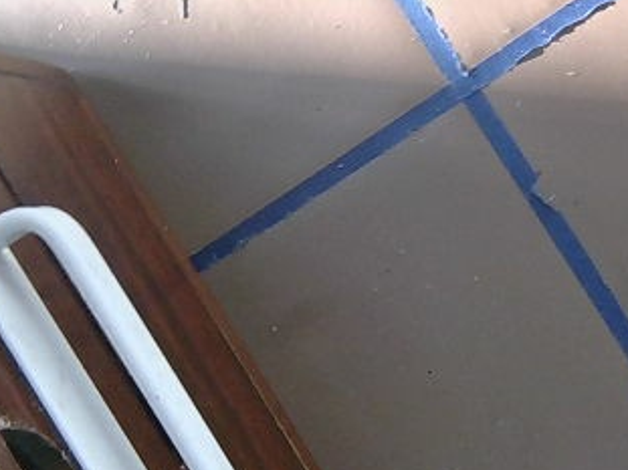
For point column 59, row 317 and point column 237, row 321, which is farther from the camera? point column 237, row 321
Compute the depth of point column 348, row 315 in camera coordinates. (Unit: m) Round it. 0.44
Point column 101, row 202 — depth? (Unit: m) Round it. 0.42
In this picture, how far from the camera is point column 332, row 172? (Unit: m) Round it. 0.44
Give the depth of point column 99, row 216 relative to the camera. (Unit: m) Round it. 0.41
